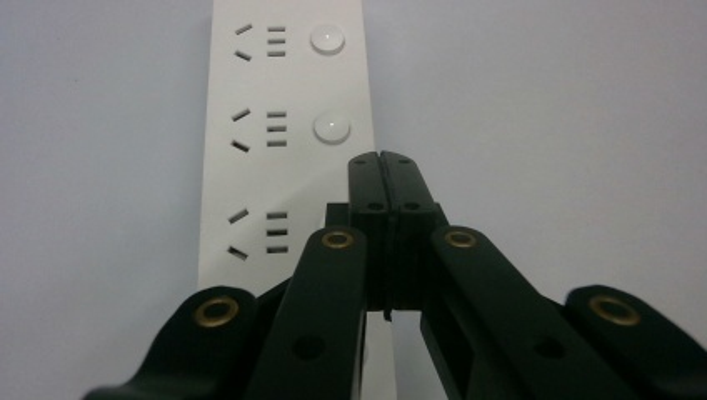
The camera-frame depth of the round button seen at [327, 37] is 16.0 cm.
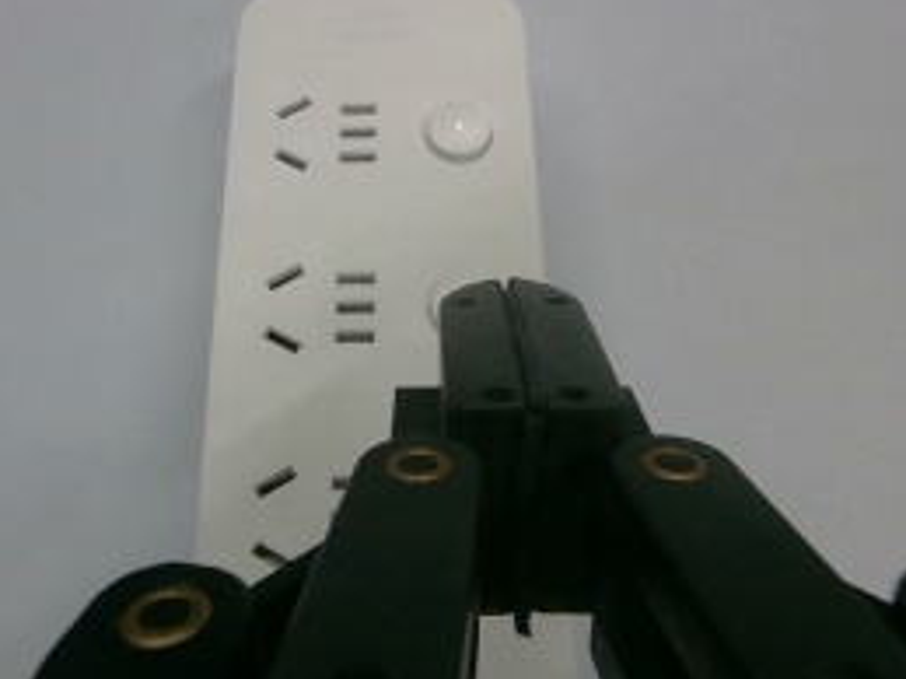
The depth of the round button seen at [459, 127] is 17.0 cm.
